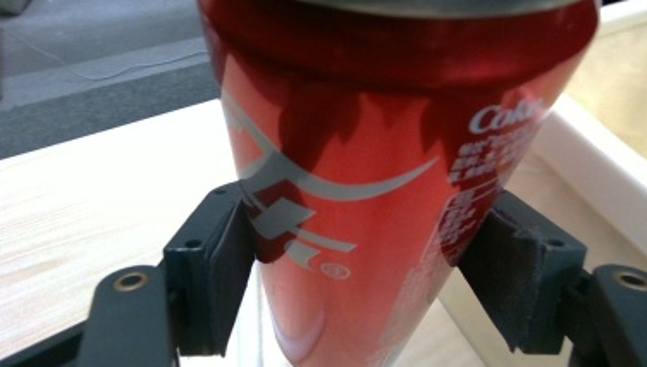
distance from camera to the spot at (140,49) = 150.3cm
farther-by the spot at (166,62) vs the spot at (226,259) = 138.1cm
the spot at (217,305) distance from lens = 7.4cm
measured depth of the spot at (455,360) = 20.9cm
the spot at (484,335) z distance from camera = 19.9cm
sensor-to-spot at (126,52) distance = 148.5cm
